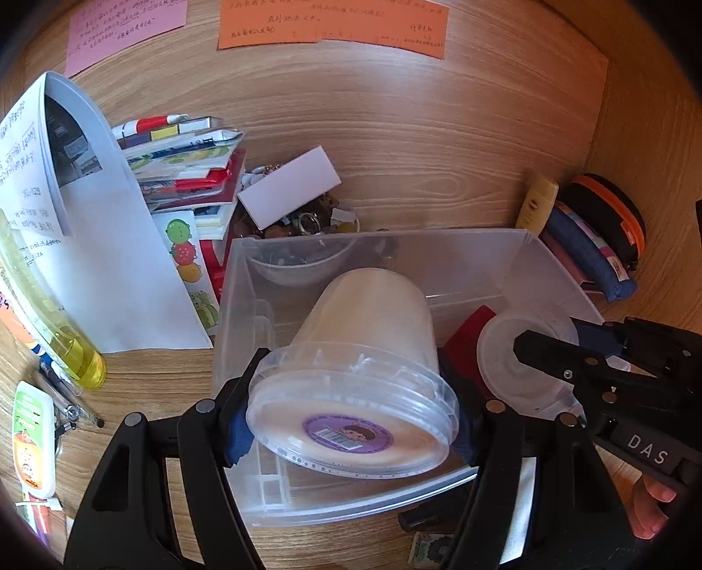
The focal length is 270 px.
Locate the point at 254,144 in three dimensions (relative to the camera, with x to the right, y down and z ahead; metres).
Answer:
(-0.089, -0.129, 0.215)

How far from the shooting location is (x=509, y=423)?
0.062 metres

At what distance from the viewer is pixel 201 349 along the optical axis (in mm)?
191

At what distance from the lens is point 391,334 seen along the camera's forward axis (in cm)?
8.2

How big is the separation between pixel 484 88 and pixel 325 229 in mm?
238

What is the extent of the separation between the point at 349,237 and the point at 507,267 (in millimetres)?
170

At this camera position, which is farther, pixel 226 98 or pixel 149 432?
pixel 226 98

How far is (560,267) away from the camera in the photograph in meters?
0.178

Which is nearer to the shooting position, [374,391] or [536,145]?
[374,391]

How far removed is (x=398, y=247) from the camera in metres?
0.197

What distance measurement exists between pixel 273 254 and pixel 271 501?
15.9 centimetres

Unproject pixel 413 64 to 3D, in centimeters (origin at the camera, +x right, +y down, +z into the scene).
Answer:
(5.9, -20.8, 18.8)

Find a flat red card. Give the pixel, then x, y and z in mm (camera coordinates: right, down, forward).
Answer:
[469,337], at (94, 43, 197)

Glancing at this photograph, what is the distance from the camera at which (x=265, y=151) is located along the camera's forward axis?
0.223m

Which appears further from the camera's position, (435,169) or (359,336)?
(435,169)

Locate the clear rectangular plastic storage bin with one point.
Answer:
[438,245]

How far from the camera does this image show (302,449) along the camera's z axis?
87mm

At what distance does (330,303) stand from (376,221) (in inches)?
8.87

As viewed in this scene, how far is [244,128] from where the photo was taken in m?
0.202
